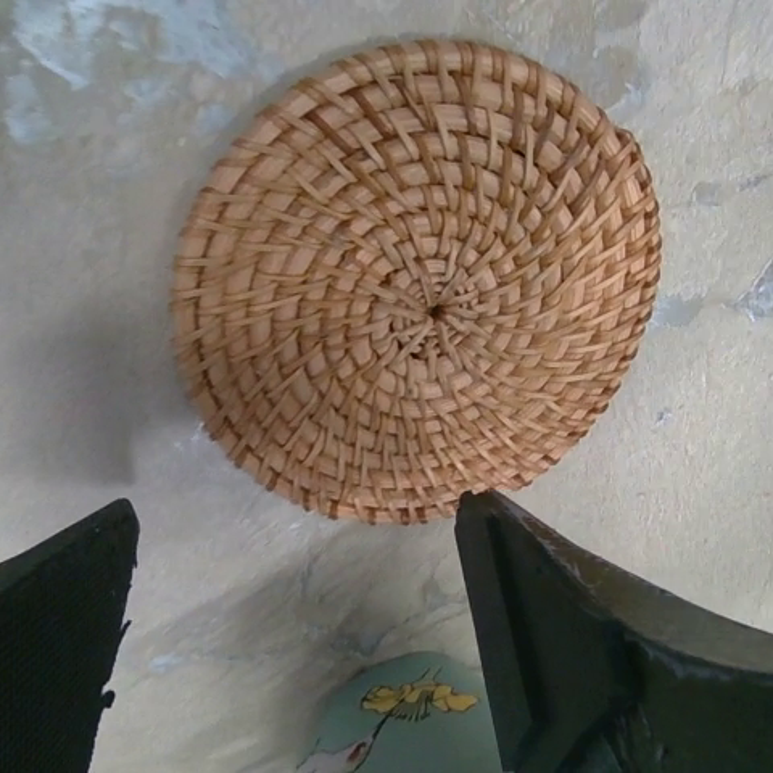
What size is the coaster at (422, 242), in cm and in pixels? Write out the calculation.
Real size ≈ 10.5 cm
Opposite edges: (301, 505), (524, 58)
Size in pixels = sqrt((524 - 301)^2 + (505 - 58)^2) = 500 px
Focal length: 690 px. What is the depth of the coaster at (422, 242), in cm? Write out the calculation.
Depth = focal length * real size / size in pixels = 690 * 10.5 / 500 = 14.5 cm
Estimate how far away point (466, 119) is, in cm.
13.1
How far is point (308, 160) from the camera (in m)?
0.129
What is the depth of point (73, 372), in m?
0.143
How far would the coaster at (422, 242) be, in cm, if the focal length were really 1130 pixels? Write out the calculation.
Depth = focal length * real size / size in pixels = 1130 * 10.5 / 500 = 23.7 cm
